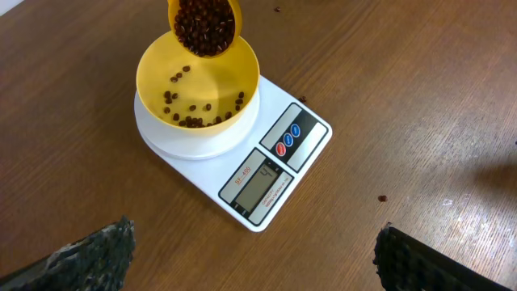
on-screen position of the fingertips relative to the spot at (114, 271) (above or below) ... Above.
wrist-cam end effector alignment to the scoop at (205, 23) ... 4.3 cm to the left, 6.8 cm up.
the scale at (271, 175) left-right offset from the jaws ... 1.4 cm to the right.
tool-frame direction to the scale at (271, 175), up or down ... Down.
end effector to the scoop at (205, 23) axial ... 16.5 cm.
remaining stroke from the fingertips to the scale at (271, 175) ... 17.7 cm.
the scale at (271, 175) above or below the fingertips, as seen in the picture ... Above.
